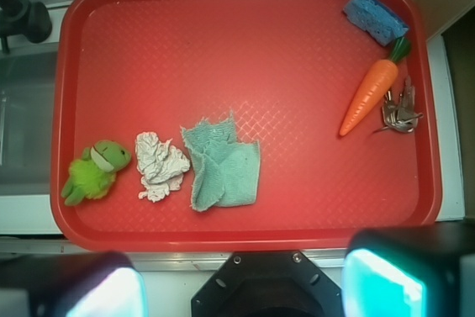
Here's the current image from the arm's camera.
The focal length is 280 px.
Give the pixel coordinates of the carrot.
Answer: 369,97
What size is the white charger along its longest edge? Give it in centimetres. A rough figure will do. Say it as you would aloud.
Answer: Can't see any white charger.
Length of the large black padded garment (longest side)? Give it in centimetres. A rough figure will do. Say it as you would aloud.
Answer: Not in the image.
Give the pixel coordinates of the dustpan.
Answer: Dustpan not visible.
